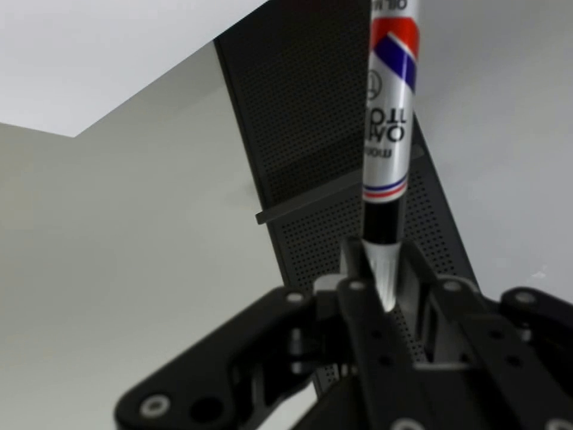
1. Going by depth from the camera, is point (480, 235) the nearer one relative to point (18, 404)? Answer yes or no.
Yes
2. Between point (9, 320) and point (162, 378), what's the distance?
54.8 inches
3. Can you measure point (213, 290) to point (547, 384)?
34.2 inches
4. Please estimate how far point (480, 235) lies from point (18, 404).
49.4 inches
